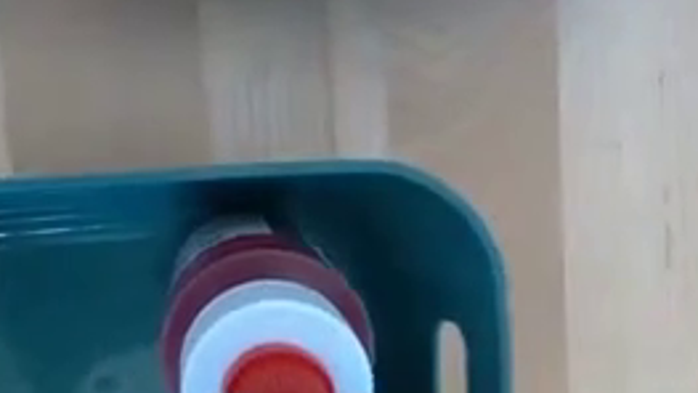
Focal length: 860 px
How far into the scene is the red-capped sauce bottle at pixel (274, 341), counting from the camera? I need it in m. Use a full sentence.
Measured from the camera, the red-capped sauce bottle at pixel (274, 341) is 0.120 m away.
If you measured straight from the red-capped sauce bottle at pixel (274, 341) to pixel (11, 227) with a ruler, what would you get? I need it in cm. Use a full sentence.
Measured in 3D, the distance from the red-capped sauce bottle at pixel (274, 341) to pixel (11, 227) is 10.1 cm.
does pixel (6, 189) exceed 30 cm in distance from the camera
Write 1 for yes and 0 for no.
0
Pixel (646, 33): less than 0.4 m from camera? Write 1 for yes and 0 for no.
1
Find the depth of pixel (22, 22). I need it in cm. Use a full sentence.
Relative to the camera, pixel (22, 22) sits at a depth of 20.0 cm.
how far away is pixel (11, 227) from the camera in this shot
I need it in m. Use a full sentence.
From the viewpoint of this photo, pixel (11, 227) is 0.194 m away.
